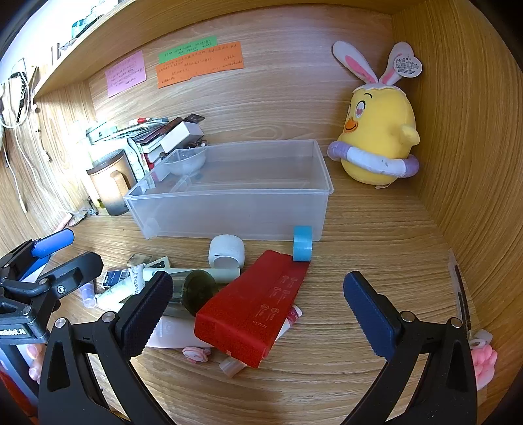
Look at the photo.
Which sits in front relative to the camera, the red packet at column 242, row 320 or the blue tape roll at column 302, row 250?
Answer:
the red packet
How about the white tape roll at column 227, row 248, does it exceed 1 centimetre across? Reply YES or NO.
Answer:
YES
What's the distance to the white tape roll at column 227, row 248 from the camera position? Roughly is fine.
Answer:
about 20 centimetres
